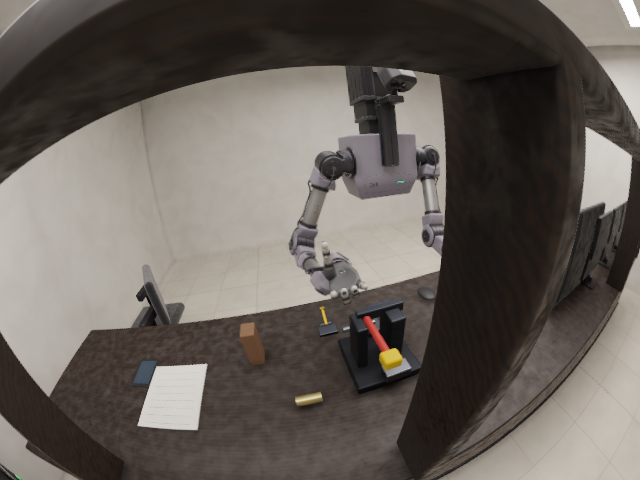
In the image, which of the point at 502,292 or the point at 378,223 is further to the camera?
the point at 378,223

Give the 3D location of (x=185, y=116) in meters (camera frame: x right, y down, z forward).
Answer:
(-2.201, -2.021, 3.218)

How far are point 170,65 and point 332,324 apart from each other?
44.29 inches

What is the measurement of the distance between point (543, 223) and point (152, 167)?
4.597 m

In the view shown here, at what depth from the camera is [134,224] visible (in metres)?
2.800

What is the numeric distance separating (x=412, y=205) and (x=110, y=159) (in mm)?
5189

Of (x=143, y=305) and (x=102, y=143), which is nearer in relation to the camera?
(x=102, y=143)

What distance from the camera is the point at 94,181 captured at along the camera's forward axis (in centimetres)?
190.7

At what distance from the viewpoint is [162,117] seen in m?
3.115

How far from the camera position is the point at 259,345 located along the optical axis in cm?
89.8

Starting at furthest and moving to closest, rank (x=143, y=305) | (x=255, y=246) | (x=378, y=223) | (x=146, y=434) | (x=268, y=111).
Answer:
(x=378, y=223) → (x=255, y=246) → (x=268, y=111) → (x=143, y=305) → (x=146, y=434)

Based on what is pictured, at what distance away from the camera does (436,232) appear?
0.908 metres

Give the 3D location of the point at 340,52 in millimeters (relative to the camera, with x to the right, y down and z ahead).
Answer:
(14, -125, 129)

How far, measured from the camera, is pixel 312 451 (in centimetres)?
54.6

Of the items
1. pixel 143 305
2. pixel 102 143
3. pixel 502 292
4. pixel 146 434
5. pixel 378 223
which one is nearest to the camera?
pixel 502 292

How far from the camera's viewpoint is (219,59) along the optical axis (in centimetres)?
11.1

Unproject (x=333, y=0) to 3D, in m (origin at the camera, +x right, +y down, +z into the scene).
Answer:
(0.006, -0.099, 0.066)

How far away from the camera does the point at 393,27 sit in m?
0.091

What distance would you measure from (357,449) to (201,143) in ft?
13.724

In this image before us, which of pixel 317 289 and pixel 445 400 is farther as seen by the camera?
pixel 317 289

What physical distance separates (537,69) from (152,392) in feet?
4.343

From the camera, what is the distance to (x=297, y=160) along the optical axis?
153.27 inches

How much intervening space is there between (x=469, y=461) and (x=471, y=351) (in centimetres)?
136.0
